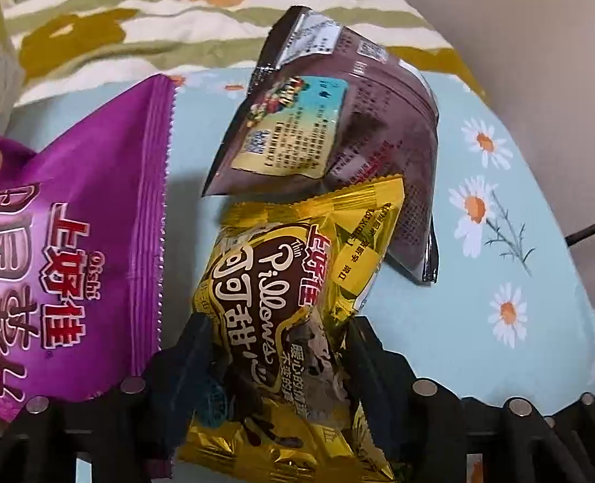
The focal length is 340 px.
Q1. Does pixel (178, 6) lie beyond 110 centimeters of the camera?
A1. No.

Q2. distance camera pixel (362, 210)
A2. Its depth is about 11.7 centimeters.

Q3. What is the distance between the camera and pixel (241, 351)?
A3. Its depth is about 10.4 centimeters.

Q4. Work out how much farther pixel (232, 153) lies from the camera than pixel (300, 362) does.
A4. Pixel (232, 153) is farther by 3.1 centimeters.

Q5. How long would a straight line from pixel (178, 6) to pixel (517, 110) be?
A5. Roughly 77.7 centimeters in a straight line.

